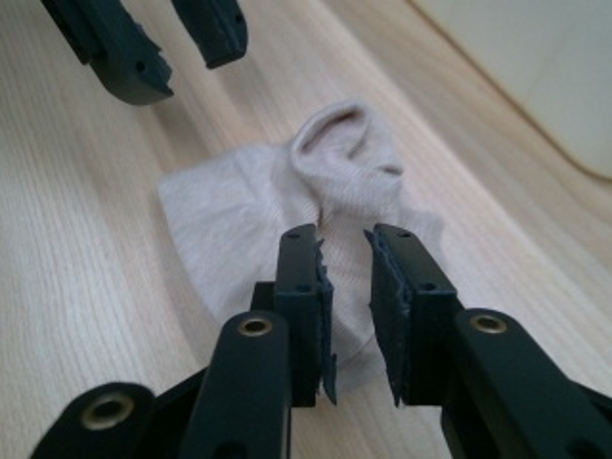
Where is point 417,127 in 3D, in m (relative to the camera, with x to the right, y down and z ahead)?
(0.050, -0.046, 0.187)

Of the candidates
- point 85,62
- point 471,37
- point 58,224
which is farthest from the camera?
point 471,37

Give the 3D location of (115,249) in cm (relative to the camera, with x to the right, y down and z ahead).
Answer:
(-7.0, 0.7, 15.4)

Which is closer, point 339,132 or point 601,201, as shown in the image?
point 339,132

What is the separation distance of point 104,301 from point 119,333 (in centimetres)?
1.4

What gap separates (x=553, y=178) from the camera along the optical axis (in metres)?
0.175

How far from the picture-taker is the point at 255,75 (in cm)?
19.9

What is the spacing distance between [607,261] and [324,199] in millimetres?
118

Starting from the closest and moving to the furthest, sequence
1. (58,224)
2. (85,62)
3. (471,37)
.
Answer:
(85,62) → (58,224) → (471,37)

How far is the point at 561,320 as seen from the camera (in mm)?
146

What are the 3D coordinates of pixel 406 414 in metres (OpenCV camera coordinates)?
(0.031, 0.058, 0.130)

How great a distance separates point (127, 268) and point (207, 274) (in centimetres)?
4.9

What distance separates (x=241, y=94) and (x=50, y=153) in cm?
8.5

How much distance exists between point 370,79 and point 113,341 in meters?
0.158

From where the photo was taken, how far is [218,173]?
146mm

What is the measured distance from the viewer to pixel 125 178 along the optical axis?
0.169 metres

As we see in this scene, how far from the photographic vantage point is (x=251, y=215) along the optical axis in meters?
0.127

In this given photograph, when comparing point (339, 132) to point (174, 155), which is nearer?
point (339, 132)

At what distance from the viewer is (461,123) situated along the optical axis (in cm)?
18.8

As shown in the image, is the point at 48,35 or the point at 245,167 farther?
the point at 48,35

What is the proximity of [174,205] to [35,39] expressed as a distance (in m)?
0.143

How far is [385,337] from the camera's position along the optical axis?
0.083m

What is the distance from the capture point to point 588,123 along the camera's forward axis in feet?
0.533
